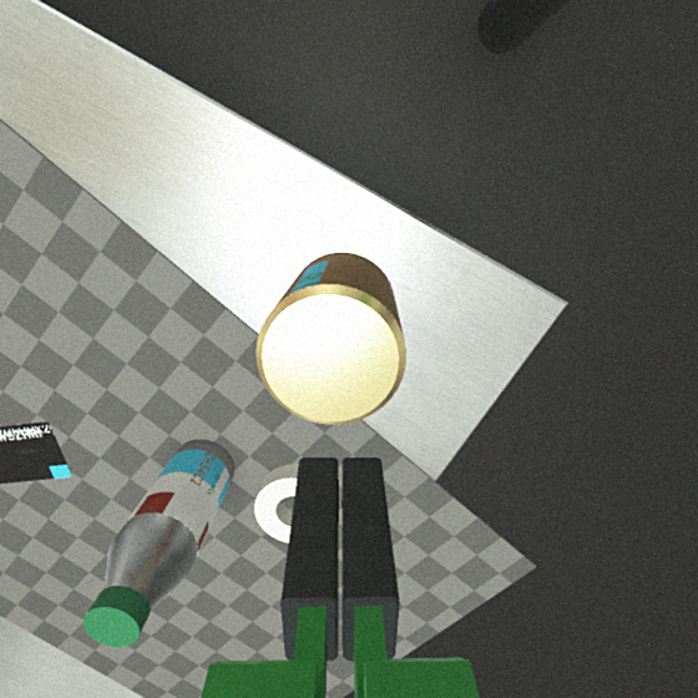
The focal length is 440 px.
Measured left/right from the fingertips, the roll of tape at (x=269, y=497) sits 5.8 cm to the left.
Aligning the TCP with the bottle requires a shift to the left.
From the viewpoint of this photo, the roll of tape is 35.4 cm away.
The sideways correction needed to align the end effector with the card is 26.0 cm to the left.
